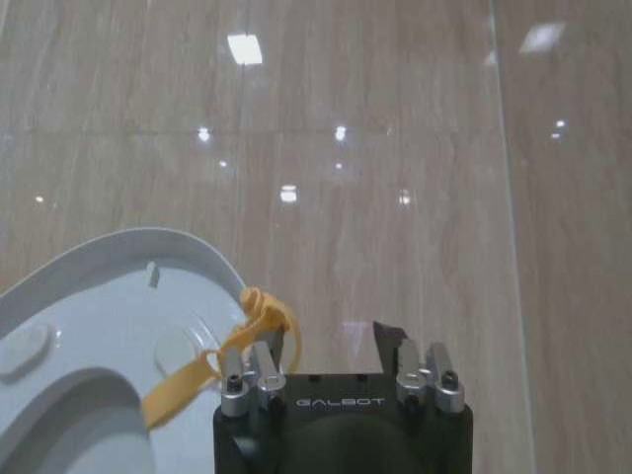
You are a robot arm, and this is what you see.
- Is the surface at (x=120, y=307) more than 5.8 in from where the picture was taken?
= yes
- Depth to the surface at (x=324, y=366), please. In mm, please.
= 518
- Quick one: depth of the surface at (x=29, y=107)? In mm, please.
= 647
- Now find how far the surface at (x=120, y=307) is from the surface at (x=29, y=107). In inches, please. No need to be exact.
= 24
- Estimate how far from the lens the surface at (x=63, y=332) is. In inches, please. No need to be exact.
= 11
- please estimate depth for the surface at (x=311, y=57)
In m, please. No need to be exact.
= 0.64
